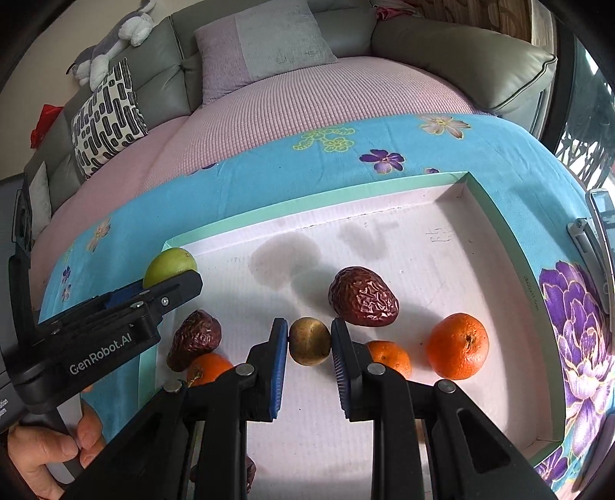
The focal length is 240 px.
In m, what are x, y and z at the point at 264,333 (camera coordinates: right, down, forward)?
(-0.030, 0.050, 0.163)

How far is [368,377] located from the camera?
0.239 feet

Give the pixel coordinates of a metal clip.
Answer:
(588, 239)

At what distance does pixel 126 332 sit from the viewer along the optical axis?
0.074 metres

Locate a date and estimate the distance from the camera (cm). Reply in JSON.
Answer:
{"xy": [363, 296], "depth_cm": 13.2}

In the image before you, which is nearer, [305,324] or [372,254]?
[305,324]

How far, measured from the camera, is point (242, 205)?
240mm

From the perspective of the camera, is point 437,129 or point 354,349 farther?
point 437,129

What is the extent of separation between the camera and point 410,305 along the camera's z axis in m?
0.148

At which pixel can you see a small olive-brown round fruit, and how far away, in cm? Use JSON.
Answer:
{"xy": [309, 352], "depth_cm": 11.2}

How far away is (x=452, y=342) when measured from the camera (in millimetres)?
103

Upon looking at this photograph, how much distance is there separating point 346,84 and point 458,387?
49.4 centimetres

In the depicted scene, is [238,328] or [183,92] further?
[183,92]

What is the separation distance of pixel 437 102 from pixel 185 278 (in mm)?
465

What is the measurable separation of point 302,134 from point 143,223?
0.864ft

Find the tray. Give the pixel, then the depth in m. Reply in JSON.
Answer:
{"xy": [384, 184], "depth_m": 0.173}

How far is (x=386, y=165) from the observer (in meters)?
0.222

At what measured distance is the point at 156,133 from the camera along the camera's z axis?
600mm

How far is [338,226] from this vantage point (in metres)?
0.195

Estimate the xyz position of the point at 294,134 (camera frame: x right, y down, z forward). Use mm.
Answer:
(-16, -182, 295)

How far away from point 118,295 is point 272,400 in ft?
0.494
